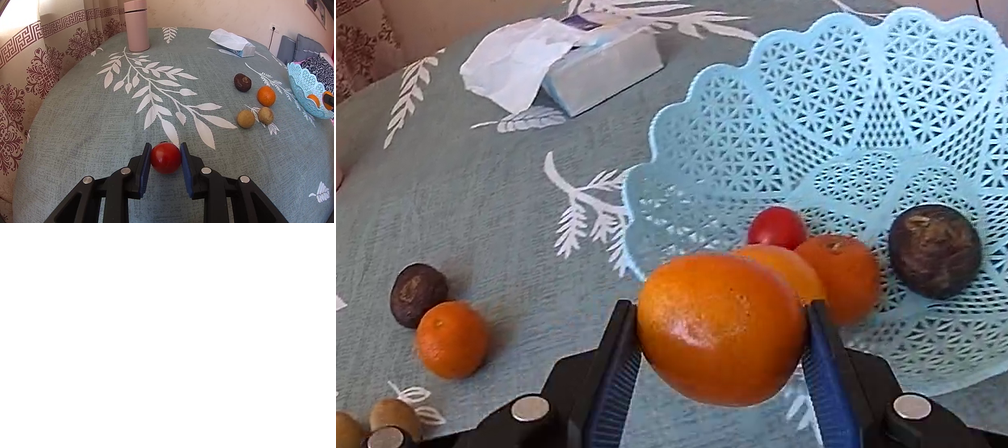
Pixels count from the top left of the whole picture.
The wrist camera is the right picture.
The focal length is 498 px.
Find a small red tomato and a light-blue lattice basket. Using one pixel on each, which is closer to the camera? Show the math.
Small red tomato: at (776, 227), depth ≈ 21.8 cm
Light-blue lattice basket: at (925, 97), depth ≈ 25.5 cm
Depths: 21.8 < 25.5
Closer to the camera: small red tomato
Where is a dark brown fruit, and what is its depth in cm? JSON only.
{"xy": [934, 249], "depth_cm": 18.4}
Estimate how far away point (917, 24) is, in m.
0.247
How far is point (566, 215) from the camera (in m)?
0.296
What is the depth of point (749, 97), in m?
0.274
